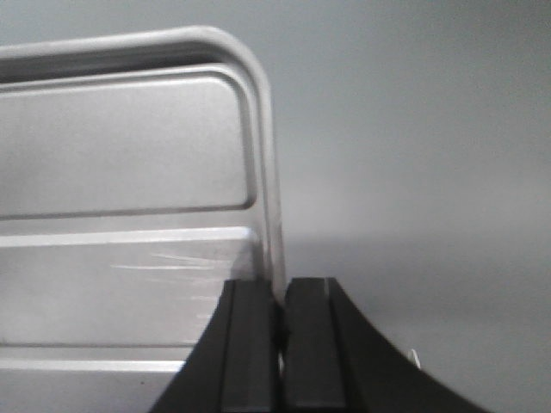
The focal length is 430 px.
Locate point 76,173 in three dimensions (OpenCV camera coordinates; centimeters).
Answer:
(-5.7, -0.5, 12.2)

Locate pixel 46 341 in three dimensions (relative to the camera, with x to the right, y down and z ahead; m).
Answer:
(-0.078, 0.051, 0.145)

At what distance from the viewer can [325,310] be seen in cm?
9.6

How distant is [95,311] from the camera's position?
0.455ft

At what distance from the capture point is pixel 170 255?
127 millimetres

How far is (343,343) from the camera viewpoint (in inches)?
3.24

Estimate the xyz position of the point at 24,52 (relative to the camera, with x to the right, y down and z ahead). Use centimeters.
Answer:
(-6.4, -3.5, 10.8)

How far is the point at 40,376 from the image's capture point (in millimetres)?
142

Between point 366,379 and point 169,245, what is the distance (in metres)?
0.074

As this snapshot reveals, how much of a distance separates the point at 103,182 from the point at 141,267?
0.095ft

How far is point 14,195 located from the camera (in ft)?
0.416

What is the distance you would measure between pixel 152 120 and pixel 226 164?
23 mm

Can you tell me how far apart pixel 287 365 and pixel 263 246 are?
0.132 ft

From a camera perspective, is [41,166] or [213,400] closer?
[213,400]

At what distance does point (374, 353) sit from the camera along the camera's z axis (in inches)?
3.06

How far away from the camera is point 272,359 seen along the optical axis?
8.0cm

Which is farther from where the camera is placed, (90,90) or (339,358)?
(90,90)

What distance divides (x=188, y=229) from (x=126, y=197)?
0.067 feet

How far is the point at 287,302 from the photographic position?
0.100 meters

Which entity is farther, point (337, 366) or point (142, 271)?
point (142, 271)
